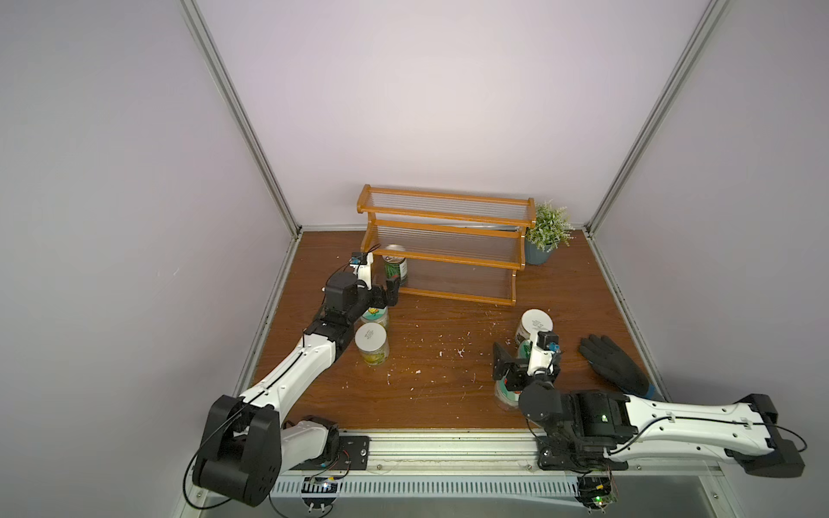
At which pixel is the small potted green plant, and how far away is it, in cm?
(552, 230), 98.1 cm
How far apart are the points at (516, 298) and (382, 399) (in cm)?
49.3
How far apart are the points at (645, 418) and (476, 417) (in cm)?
41.1
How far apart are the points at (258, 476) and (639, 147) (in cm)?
121.0
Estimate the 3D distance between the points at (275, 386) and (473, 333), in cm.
60.5
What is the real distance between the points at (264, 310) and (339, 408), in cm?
46.2
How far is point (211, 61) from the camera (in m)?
0.79
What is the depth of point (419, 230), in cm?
99.8
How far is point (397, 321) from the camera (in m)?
0.97
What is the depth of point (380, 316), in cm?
90.3
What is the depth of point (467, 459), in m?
0.74
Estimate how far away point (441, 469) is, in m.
0.73
